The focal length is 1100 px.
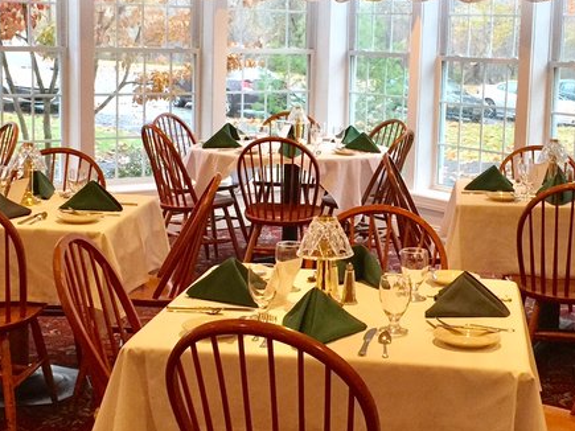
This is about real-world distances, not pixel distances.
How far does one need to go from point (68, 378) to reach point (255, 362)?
89.3 inches

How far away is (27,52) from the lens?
715 centimetres

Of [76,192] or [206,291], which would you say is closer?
[206,291]

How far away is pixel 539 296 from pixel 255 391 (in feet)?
7.24

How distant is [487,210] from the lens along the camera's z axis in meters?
4.80

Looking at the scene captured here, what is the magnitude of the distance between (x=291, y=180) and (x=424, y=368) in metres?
3.69

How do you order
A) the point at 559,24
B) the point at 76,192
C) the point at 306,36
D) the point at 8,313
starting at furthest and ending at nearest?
1. the point at 306,36
2. the point at 559,24
3. the point at 76,192
4. the point at 8,313

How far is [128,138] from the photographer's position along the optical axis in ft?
24.9

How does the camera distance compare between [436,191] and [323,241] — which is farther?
[436,191]

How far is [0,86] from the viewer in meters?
7.10

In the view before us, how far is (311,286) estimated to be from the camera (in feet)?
10.6

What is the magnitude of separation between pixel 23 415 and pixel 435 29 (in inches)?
175

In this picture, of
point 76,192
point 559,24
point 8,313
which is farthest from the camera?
point 559,24

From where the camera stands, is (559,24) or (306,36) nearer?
(559,24)

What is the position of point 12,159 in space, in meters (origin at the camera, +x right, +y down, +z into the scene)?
(-1.13, -0.23, 4.59)

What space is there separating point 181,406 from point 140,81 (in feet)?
18.0

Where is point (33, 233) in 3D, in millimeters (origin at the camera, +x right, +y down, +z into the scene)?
(-926, 64, 4071)

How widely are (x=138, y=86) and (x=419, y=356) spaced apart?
5353mm

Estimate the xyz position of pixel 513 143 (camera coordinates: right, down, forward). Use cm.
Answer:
(147, -47, 710)

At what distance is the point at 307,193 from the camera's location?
6.22m

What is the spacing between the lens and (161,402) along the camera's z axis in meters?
2.56

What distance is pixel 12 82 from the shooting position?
7.14m

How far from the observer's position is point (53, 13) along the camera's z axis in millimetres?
7213
